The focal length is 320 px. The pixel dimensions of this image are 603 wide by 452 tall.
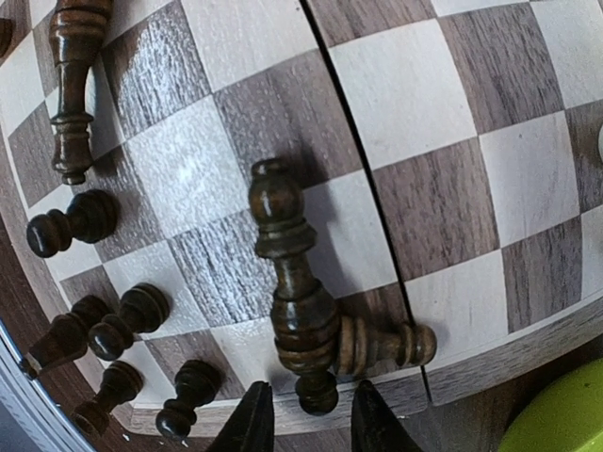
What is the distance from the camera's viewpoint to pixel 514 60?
0.202ft

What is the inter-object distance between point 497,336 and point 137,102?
0.412 feet

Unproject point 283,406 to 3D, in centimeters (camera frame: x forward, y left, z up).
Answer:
(9.8, 0.8, -6.3)

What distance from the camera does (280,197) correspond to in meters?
0.065

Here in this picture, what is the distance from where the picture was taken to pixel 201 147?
0.077 meters

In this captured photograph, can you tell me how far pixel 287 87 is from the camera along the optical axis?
0.070 meters

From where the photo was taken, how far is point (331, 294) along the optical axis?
84mm

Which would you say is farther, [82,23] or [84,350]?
[84,350]

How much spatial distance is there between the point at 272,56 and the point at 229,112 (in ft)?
0.056

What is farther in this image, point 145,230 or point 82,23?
point 145,230

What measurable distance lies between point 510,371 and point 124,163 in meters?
0.139

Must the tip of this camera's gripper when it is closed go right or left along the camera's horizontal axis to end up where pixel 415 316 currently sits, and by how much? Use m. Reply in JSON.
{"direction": "right", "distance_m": 0.029}

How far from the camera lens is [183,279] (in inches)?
3.48

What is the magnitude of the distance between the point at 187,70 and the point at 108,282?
0.240 ft

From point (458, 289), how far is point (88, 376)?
0.154 m

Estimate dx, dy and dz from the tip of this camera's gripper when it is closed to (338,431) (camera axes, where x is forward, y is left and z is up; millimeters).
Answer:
(41, -14, -47)

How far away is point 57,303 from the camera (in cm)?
10.1

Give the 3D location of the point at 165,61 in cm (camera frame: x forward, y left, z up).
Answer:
(7.1, 3.7, 4.3)

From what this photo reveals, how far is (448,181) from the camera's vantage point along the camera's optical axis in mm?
72

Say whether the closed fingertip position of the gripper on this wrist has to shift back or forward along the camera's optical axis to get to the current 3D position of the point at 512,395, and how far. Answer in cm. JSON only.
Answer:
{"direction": "forward", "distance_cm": 2.7}

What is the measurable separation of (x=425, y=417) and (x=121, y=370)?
135 millimetres

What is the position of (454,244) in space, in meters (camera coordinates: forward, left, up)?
(0.076, -0.038, -0.005)

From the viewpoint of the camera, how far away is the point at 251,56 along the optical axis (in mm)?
69

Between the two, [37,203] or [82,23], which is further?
[37,203]

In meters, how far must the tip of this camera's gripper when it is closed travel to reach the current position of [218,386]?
0.032
